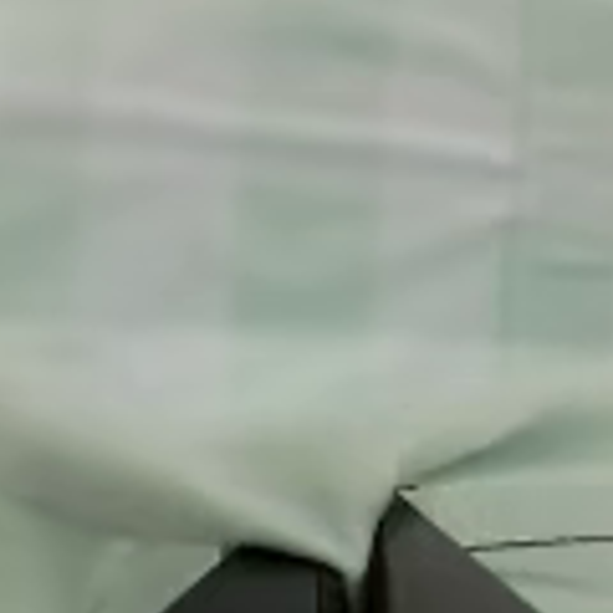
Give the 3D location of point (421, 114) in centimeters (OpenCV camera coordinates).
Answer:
(3.1, -5.2, 33.2)

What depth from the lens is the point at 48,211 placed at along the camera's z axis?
0.979 feet

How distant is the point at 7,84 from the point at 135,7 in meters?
0.04

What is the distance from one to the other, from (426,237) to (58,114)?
4.00 inches

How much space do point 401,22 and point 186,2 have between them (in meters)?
0.06

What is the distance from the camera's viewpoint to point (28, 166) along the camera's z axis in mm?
297

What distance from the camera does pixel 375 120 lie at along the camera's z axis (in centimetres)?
32.8

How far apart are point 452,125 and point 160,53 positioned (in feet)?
0.27

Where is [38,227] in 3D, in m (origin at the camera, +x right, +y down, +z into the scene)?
(-0.064, -0.019, 0.298)

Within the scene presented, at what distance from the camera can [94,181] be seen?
302mm

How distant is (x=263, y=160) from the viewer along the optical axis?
1.040ft

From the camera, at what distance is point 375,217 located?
0.33 metres

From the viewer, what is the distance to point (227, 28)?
314 millimetres

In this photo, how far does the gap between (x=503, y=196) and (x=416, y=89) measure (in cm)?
3.9

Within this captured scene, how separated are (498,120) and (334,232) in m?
0.06

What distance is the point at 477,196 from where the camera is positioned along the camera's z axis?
338mm

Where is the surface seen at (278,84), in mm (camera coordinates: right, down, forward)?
(-7, -57, 318)

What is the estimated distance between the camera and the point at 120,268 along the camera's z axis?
0.998ft
